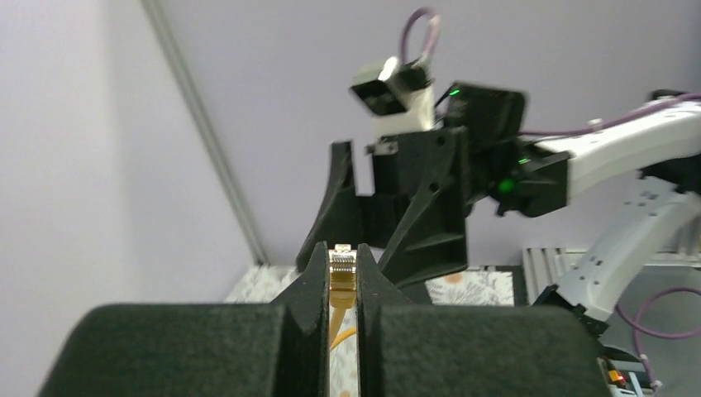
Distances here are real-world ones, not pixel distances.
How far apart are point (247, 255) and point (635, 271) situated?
0.91 m

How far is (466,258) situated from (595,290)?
1.050ft

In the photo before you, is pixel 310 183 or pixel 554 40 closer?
pixel 554 40

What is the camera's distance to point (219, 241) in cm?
95.3

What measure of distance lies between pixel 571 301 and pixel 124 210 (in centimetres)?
79.7

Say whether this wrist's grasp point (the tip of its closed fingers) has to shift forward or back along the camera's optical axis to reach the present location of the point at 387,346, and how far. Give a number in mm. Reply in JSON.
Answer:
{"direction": "back", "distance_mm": 112}

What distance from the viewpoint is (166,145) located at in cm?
80.9

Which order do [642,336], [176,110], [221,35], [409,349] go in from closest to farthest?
[409,349] → [642,336] → [221,35] → [176,110]

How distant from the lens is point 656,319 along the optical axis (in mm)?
597

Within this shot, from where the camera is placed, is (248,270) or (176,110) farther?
(248,270)

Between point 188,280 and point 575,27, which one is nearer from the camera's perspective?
point 575,27

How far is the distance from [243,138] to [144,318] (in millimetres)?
920

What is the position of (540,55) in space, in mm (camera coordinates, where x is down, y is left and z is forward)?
(-259, -330, 619)

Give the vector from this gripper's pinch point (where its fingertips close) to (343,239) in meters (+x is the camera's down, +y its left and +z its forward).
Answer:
(0.013, 0.005, 0.159)

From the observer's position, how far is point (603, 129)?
378mm

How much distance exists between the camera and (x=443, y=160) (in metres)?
0.24

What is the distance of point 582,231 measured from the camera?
770 mm

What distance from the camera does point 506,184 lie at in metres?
0.34

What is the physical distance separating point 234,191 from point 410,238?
0.84 meters

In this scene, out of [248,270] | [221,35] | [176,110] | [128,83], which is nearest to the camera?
[128,83]

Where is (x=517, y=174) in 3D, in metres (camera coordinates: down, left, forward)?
(-0.027, -0.156, 0.335)

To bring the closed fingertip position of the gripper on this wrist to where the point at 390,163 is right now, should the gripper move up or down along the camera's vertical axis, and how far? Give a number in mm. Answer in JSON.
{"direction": "up", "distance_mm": 52}

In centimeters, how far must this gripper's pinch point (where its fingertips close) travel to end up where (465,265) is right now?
13.6

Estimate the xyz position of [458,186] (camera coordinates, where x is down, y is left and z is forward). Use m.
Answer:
(-0.011, -0.074, 0.246)

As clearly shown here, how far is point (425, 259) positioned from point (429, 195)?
44mm

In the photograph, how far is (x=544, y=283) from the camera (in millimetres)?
723

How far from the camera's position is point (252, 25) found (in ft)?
2.45
